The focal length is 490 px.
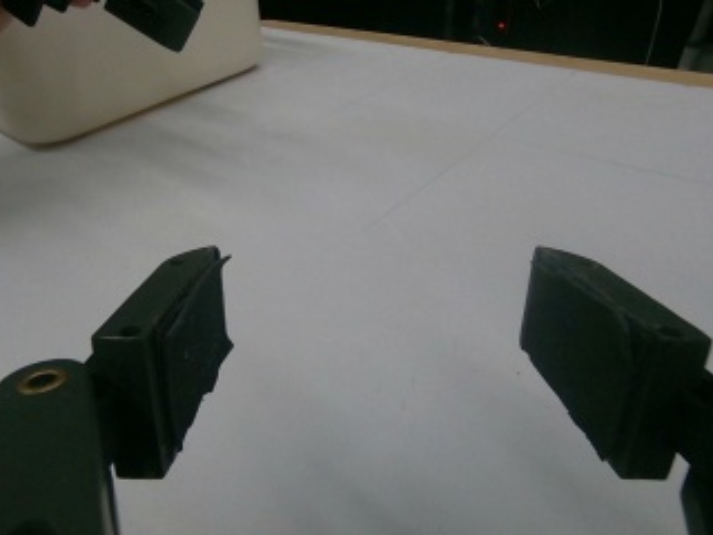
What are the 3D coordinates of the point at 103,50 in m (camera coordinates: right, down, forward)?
(-0.183, -0.157, 0.340)

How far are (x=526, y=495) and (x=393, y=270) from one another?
0.347 feet

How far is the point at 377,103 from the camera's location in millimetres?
378

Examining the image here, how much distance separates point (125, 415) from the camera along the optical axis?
0.068 metres

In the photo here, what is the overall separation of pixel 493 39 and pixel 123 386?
5.885ft

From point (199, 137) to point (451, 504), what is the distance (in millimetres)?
301

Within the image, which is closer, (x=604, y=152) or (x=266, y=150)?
(x=604, y=152)

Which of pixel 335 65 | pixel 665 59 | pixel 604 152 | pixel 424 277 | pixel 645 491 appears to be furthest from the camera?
pixel 665 59

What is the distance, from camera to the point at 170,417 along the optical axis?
72mm

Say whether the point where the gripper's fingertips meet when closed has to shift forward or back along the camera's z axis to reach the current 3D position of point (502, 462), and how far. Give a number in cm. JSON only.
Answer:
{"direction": "forward", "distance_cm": 3.1}

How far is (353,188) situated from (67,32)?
0.747ft

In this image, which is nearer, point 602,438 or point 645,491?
point 602,438

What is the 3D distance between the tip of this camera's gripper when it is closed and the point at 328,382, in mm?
68

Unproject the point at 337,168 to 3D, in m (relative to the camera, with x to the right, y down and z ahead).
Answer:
(-0.012, -0.061, 0.297)

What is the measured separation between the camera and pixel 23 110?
32.8cm

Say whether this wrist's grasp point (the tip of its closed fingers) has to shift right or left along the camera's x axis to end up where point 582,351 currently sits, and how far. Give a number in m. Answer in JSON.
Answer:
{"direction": "right", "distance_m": 0.035}

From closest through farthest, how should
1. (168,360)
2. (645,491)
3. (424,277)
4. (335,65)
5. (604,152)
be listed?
(168,360), (645,491), (424,277), (604,152), (335,65)

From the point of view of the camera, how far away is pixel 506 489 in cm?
13.8

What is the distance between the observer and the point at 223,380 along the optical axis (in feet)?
0.567

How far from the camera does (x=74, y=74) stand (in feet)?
1.089

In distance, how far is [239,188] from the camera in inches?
11.19

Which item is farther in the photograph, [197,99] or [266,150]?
[197,99]

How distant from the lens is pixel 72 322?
0.659 feet

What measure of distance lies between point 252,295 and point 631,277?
15.9cm

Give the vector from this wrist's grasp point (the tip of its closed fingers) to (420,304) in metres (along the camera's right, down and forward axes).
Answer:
(0.022, 0.009, 0.086)

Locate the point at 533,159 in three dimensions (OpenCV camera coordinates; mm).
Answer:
(104, -64, 290)

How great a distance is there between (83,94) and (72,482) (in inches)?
14.59
